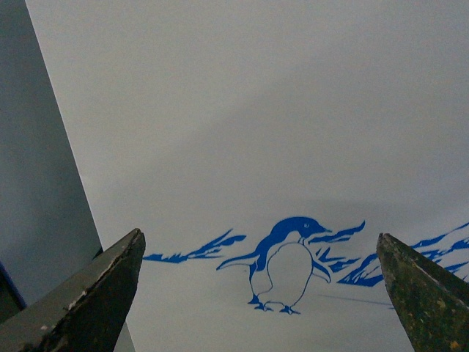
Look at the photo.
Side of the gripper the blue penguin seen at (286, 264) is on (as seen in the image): right
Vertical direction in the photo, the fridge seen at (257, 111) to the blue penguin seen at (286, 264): down.
